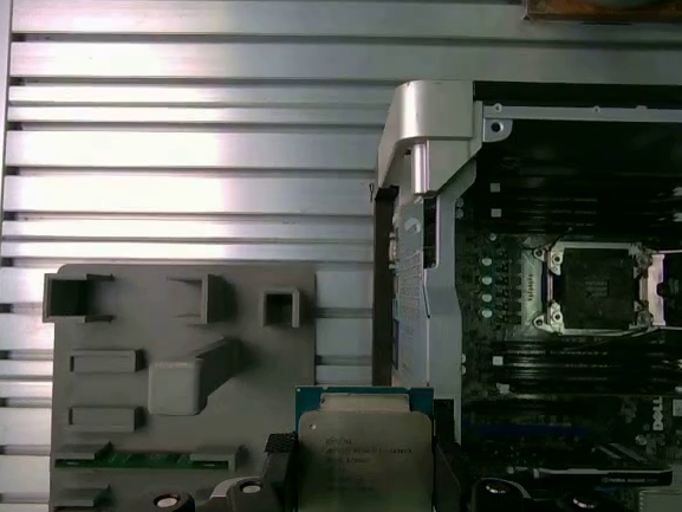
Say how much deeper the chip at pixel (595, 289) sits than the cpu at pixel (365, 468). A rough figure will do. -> 23 centimeters
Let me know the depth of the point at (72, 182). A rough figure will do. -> 41 centimeters
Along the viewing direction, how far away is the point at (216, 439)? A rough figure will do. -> 38 centimeters
